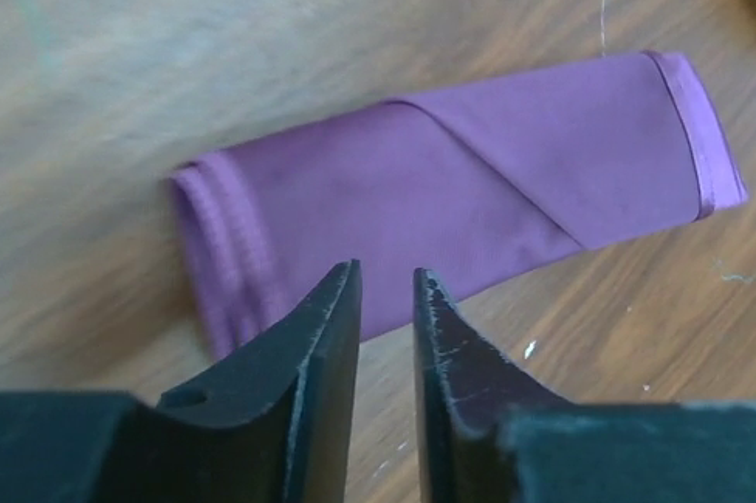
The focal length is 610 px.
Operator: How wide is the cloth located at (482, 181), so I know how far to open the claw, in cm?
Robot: 7.9 cm
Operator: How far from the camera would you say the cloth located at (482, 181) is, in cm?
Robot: 23.5 cm
